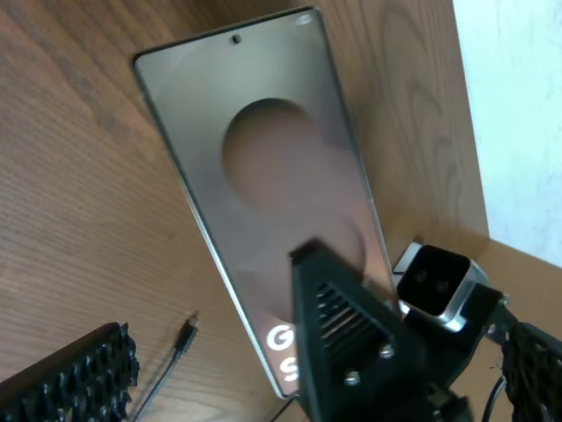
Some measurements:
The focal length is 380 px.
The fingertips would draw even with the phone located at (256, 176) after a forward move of 7.2 cm.
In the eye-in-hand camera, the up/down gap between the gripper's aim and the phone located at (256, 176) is 1.8 cm up.
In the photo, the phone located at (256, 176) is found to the left of the gripper.
